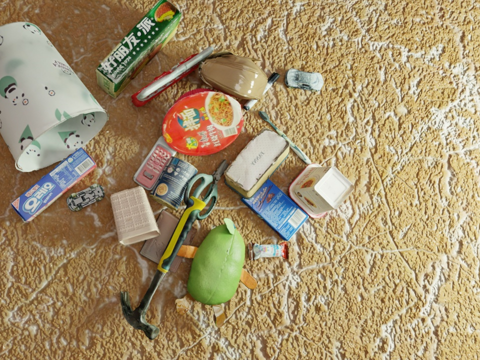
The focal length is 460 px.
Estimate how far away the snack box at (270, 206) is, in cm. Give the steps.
Edges: (256, 192), (298, 230)
Real size parallel to the image plane ≈ 14.2 cm
Size in pixels = √((298 - 256)² + (230 - 192)²) = 57 px
Distance = focal length · real size / size in pixels = 460 · 14.2 / 57 = 114.6 cm
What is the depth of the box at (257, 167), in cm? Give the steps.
Edges: (280, 135), (232, 189)
Real size parallel to the image plane ≈ 17.6 cm
Size in pixels = √((280 - 232)² + (189 - 135)²) = 72 px
Distance = focal length · real size / size in pixels = 460 · 17.6 / 72 = 112.4 cm
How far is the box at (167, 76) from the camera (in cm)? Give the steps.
Edges: (132, 103), (213, 47)
Real size parallel to the image plane ≈ 23.0 cm
Size in pixels = √((213 - 132)² + (103 - 47)²) = 98 px
Distance = focal length · real size / size in pixels = 460 · 23.0 / 98 = 108.0 cm
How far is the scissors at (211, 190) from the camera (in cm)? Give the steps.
Edges: (223, 160), (204, 219)
Real size parallel to the image plane ≈ 14.9 cm
Size in pixels = √((223 - 204)² + (219 - 160)²) = 62 px
Distance = focal length · real size / size in pixels = 460 · 14.9 / 62 = 110.5 cm
